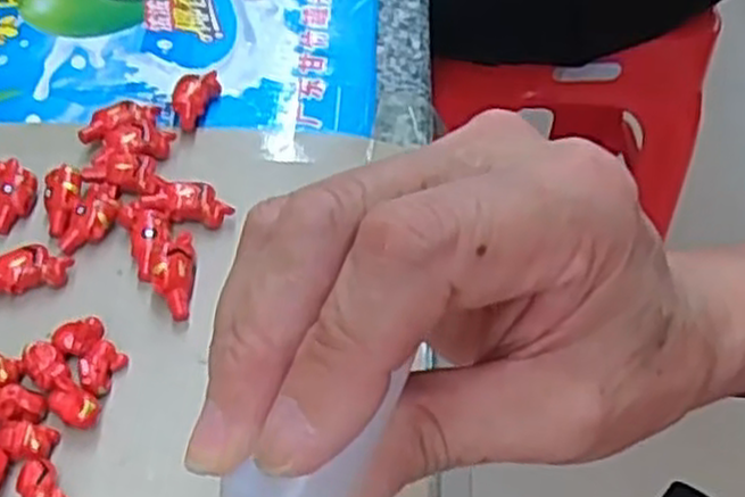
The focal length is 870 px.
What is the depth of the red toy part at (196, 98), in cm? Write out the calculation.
Edge pixels: (216, 71), (178, 126)
Physical span ≈ 3.1 cm
Apparent span = √((216 - 178)² + (126 - 71)²) = 67 px
Depth = focal length × physical span / apparent span = 870 × 3.1 / 67 = 40.3 cm
